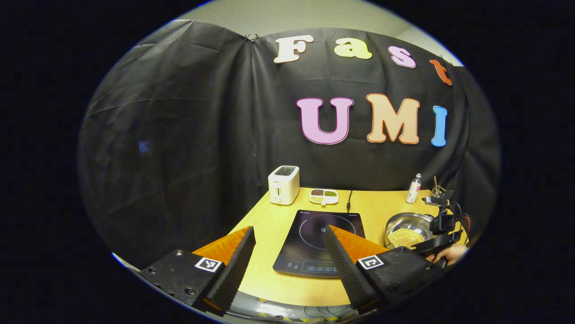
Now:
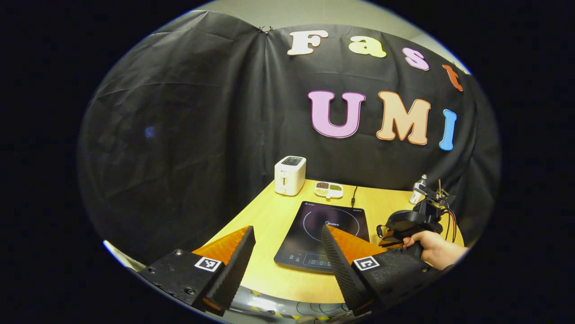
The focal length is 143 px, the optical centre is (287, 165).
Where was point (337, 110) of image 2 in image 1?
[326, 116]
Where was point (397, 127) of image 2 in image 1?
[387, 129]
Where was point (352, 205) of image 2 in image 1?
[347, 210]
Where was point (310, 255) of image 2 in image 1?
[308, 262]
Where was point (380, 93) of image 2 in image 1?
[368, 96]
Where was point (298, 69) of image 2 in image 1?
[285, 77]
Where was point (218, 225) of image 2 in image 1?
[217, 237]
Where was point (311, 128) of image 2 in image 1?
[302, 137]
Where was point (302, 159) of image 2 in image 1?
[295, 168]
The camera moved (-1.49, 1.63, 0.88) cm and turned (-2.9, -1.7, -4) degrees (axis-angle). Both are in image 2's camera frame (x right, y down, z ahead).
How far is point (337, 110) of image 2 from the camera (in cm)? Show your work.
Same point in image 1: (326, 116)
Lens distortion: too large to triangulate
Depth ≈ 69.4 cm
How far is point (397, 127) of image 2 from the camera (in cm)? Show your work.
Same point in image 1: (387, 129)
Lens distortion: too large to triangulate
Depth ≈ 56.7 cm
